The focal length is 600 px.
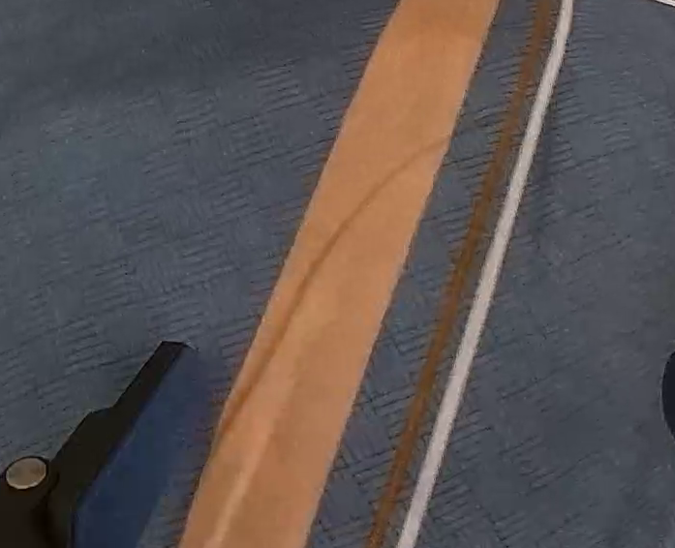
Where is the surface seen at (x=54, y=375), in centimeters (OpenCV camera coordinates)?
(-6.2, 2.4, 12.0)

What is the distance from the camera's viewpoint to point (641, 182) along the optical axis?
0.474 feet

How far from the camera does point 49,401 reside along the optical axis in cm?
11.8

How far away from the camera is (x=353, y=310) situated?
0.130m

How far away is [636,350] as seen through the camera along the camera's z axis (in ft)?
0.433

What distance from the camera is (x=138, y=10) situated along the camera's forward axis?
14.8 centimetres

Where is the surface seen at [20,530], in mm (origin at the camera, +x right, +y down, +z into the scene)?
(-42, 35, 66)

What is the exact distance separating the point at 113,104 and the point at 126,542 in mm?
103

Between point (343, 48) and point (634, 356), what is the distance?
0.355 ft

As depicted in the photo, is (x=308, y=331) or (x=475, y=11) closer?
(x=308, y=331)

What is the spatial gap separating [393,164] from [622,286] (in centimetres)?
6.5

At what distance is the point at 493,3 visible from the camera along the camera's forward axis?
0.157 metres

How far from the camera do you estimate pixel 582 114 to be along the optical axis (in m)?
0.148

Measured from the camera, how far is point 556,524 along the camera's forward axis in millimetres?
120

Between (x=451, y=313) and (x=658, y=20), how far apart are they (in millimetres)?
124

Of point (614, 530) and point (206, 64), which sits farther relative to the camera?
point (206, 64)

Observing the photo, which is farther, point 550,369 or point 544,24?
point 544,24

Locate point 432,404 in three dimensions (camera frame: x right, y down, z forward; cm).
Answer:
(2.0, 2.8, 12.6)

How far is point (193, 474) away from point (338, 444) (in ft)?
0.102

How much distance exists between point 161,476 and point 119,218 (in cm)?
6.1

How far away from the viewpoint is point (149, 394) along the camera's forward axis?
9.8 cm
